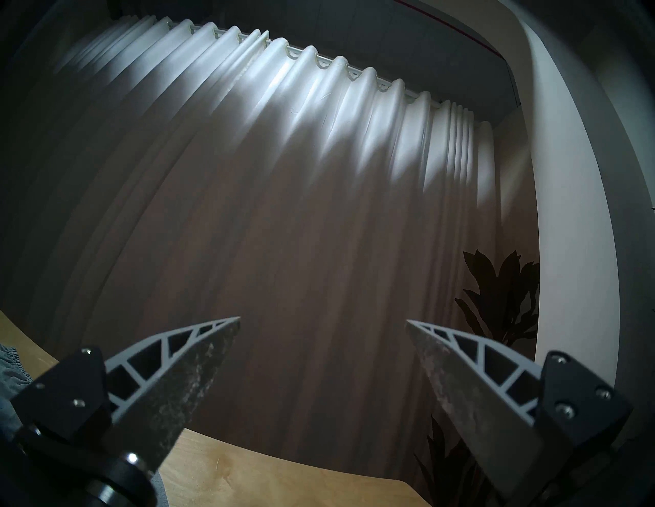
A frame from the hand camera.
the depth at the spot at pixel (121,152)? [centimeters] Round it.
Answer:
111 centimeters
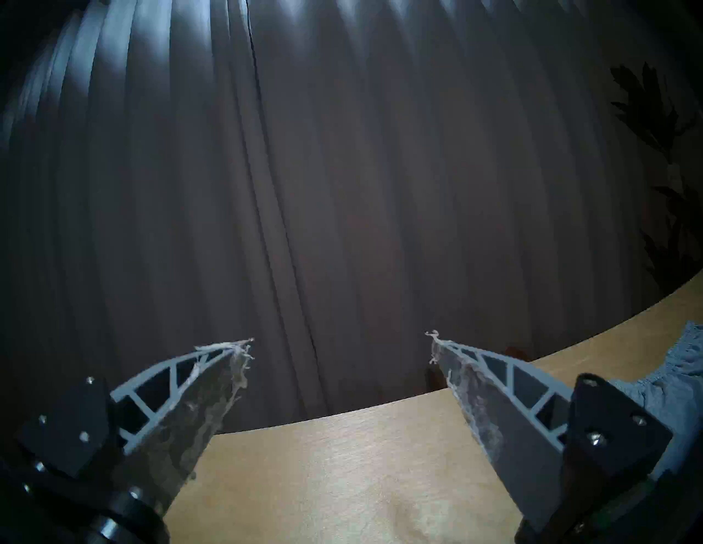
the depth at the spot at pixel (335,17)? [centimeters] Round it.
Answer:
94 centimeters
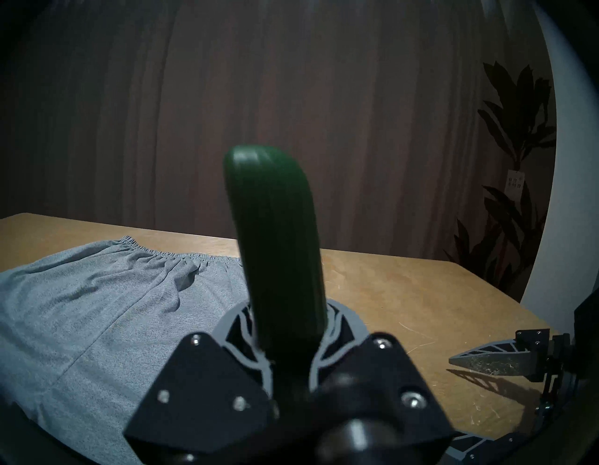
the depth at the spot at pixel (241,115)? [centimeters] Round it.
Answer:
102 centimeters
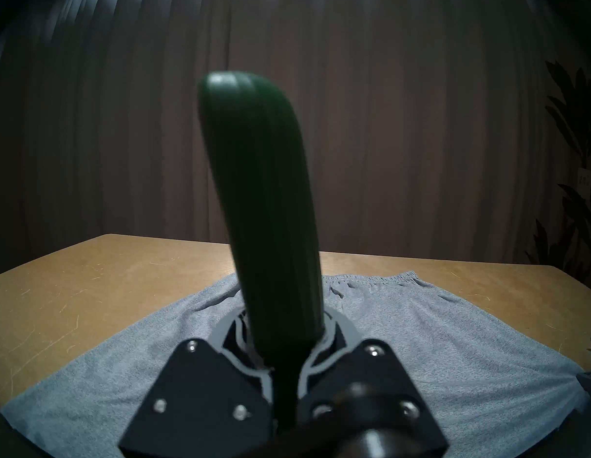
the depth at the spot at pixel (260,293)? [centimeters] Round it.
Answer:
8 centimeters
